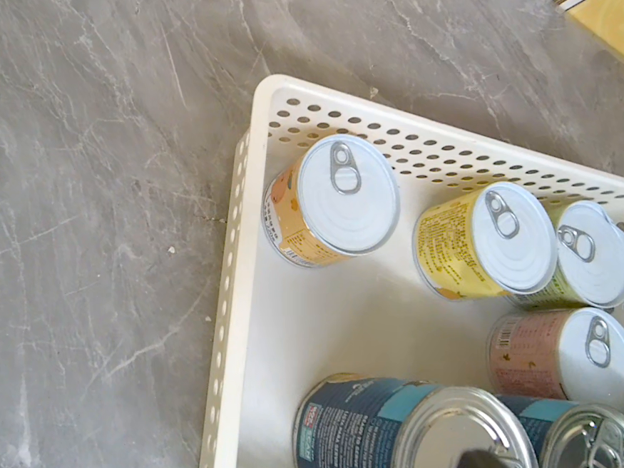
point [618, 400]-point [80, 299] closer to camera = Point [80, 299]
range offset point [295, 4] behind point [572, 424] = 10.8 cm
range to point [90, 91] = 30.9 cm
point [376, 213] camera range = 32.9 cm
sensor-to-point [289, 362] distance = 34.1 cm
measured distance point [80, 299] to point [90, 91] = 13.6 cm
